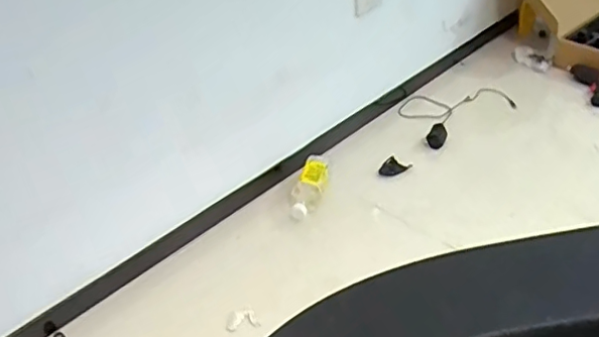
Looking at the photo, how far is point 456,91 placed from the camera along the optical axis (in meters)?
1.699

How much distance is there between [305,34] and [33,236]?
2.113ft

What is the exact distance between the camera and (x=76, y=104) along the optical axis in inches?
30.72

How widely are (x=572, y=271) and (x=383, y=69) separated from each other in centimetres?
131.3

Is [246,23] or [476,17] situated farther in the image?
[476,17]

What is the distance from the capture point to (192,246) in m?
1.190

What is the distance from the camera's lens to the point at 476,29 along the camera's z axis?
1712 millimetres

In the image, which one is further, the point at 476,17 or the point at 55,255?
the point at 476,17

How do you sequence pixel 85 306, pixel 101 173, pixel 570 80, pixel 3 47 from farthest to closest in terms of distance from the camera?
pixel 570 80 → pixel 85 306 → pixel 101 173 → pixel 3 47

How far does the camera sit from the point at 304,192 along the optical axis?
1.237m

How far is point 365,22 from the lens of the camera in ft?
4.504

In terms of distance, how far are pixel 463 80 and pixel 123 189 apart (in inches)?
43.25

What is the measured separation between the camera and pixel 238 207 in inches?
49.93

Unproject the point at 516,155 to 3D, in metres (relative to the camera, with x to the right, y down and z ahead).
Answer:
(0.507, -0.029, 1.388)

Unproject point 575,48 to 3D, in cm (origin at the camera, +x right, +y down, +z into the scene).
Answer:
(74.9, -32.5, 161.7)

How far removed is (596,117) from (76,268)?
125.4 cm

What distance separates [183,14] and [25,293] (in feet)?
1.698

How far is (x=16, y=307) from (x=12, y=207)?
0.203 meters

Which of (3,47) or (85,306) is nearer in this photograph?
(3,47)

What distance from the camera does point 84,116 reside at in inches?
32.15

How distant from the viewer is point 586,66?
1.584m

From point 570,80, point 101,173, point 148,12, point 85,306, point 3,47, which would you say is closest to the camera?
point 3,47

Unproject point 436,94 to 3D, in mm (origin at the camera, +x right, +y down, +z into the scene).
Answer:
(379, -206, 1651)
